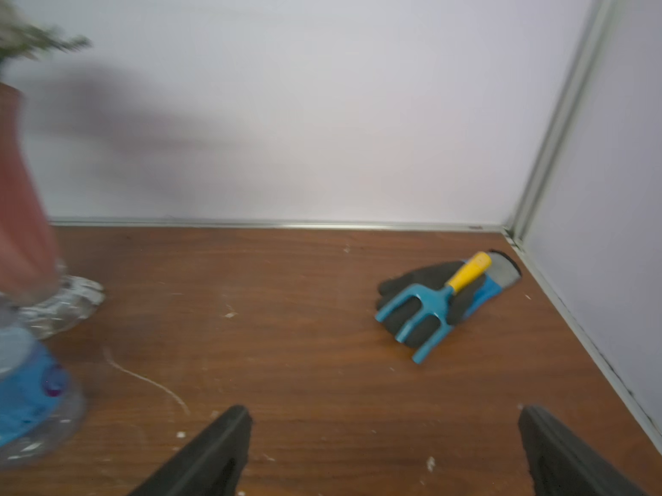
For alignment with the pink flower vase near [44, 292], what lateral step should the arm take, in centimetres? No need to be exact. 37cm to the left
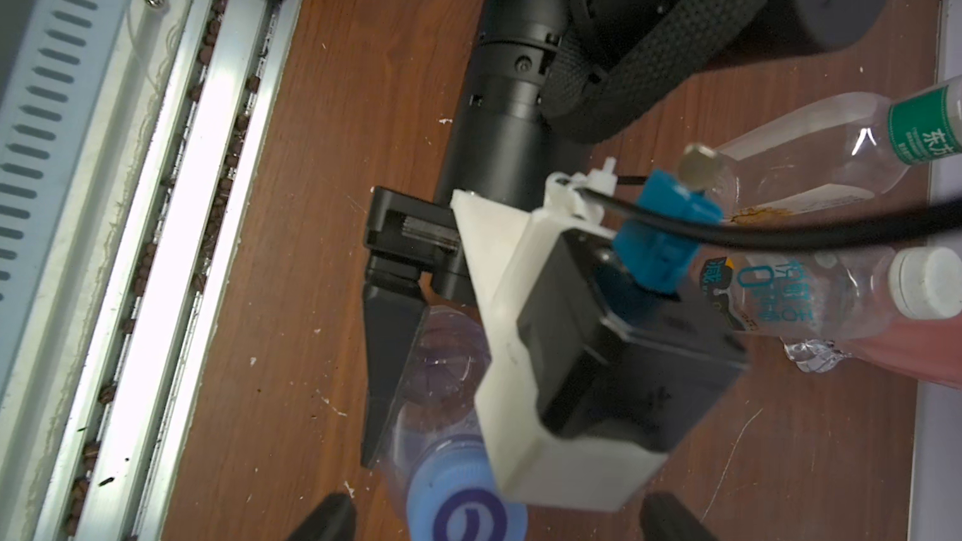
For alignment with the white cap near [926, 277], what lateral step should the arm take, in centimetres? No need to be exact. 27cm to the right
